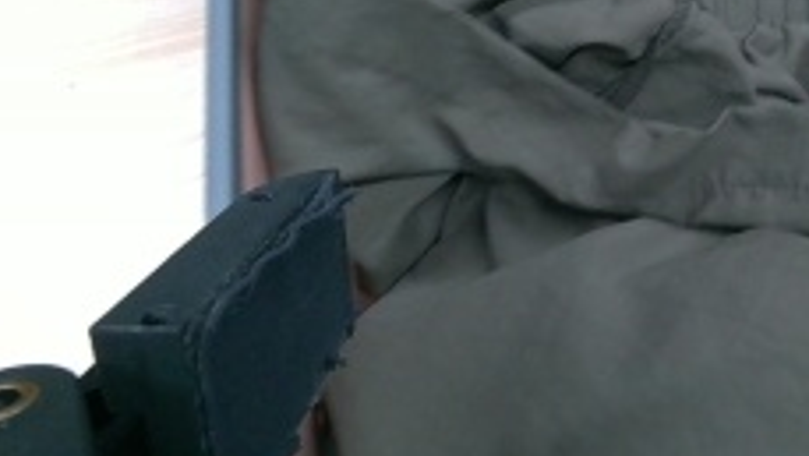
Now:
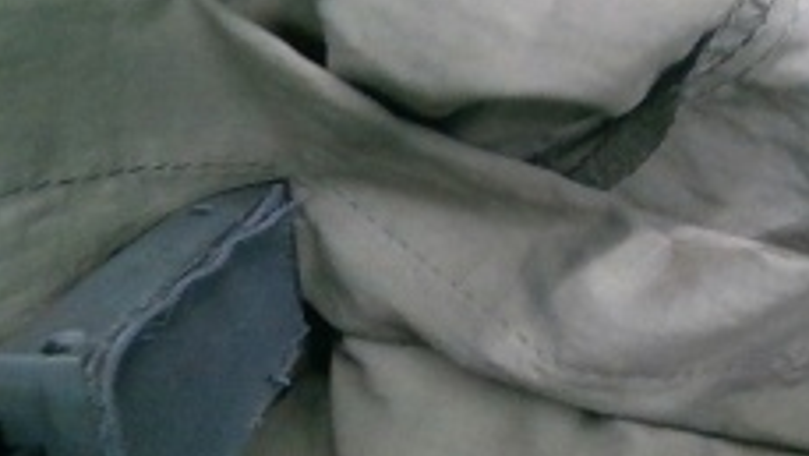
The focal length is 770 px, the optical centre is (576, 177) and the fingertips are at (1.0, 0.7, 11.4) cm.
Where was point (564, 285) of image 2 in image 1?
[601, 153]
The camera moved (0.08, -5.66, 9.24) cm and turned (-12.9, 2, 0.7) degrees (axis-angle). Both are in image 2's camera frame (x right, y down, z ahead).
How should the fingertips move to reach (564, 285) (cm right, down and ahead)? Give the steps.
In image 1: (601, 153)
Lens distortion: small
With the camera's turn undone = (601, 153) rotated by (12.9, -2, -0.7) degrees = (573, -25)
Parallax in y = -25 − 285 = -310 px
Pixels from centre = -25 − 177 = -202 px
Depth = (focal length × move down − pixels from centre × move ahead) / parallax = (770 × (-5.66) − (-202) × 9.24) / (-310) = (-4358.2 − (-1866.48)) / (-310) = -2491.72 / (-310) = 8.0 cm
Right of the camera = (x − centre x) × depth / focal length = (564 − 576) × 8.0 / 770 = -0.1 cm
Down from the camera = (y − centre y) × depth / focal length = (285 − 177) × 8.0 / 770 = 1.1 cm
Offset = (right, down, depth) − fingertips = (-0.1, 1.1, 8.0) − (1.0, 0.7, 11.4) = (-1.1, 0.4, -3.4) cm
Is that point where the fingertips would close? maybe
